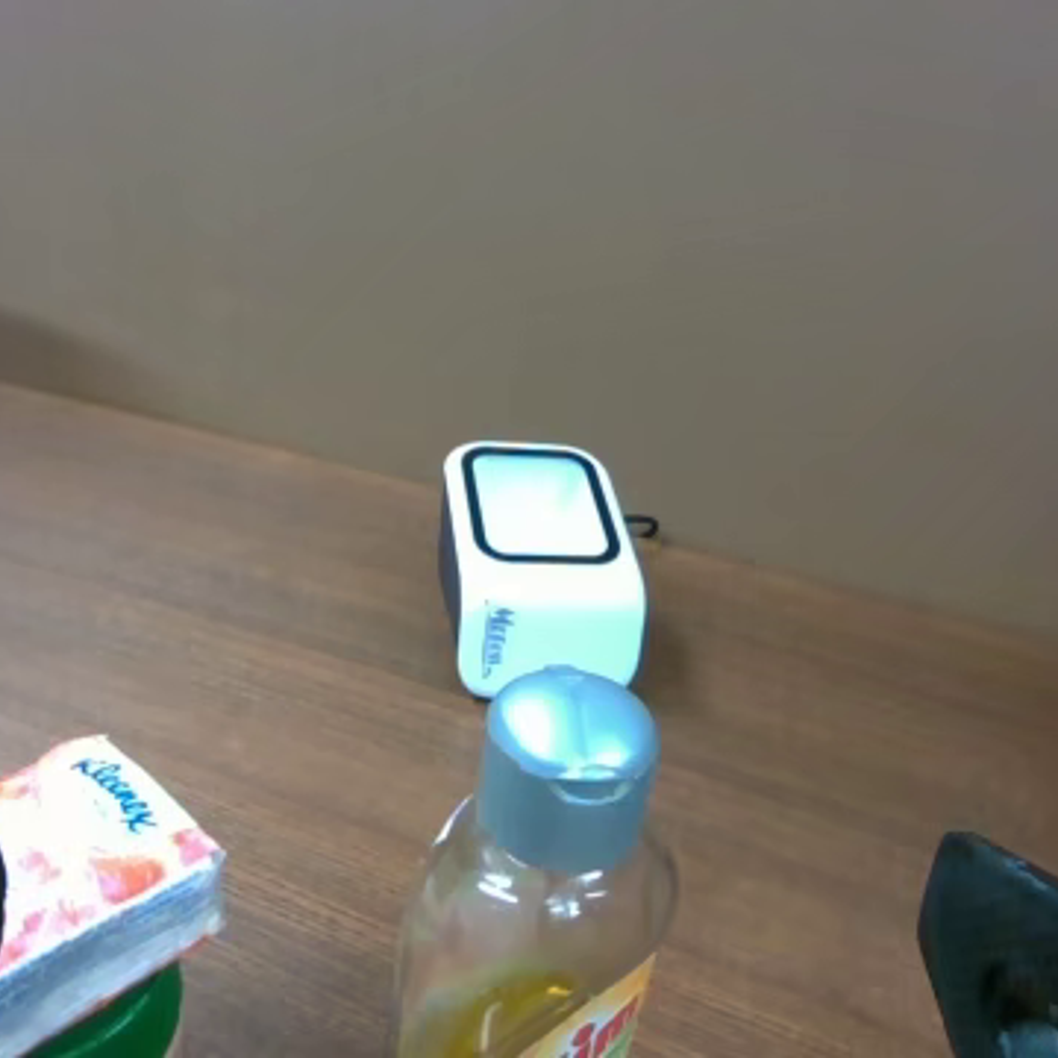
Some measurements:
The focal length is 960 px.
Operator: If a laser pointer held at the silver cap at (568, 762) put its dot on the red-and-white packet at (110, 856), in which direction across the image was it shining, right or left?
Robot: left
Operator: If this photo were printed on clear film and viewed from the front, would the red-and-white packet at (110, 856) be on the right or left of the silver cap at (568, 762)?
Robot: left
